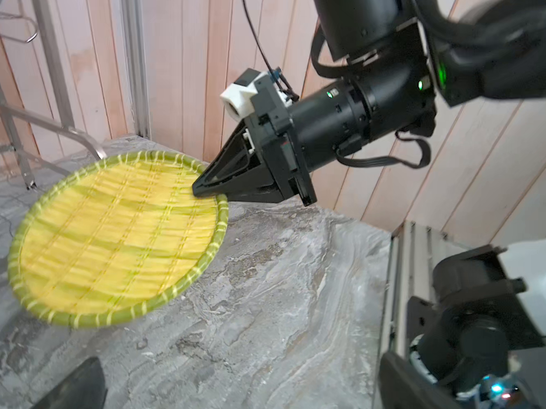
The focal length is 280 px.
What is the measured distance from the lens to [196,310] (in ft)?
1.15

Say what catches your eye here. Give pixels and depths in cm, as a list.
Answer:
- plate (118, 239): 21.5 cm

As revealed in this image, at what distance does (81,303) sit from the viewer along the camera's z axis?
17.1cm

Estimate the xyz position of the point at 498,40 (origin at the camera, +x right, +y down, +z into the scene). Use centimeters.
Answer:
(13.2, -9.1, 18.3)

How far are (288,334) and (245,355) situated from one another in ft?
0.21

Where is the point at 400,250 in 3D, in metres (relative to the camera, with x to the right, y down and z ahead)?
(0.233, 0.081, 0.550)

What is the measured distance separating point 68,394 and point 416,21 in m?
0.27

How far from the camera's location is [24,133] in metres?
0.51

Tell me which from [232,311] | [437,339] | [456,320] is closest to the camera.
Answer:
[456,320]

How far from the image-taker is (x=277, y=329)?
35.7 cm

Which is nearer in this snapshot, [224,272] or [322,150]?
[322,150]

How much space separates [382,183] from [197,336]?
18.46 inches

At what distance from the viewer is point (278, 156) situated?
0.21 m

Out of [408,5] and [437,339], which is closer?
[408,5]

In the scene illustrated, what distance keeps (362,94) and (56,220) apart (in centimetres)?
26.4

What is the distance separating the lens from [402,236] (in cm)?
58.9

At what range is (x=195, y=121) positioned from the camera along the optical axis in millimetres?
732

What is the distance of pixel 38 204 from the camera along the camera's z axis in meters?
0.22
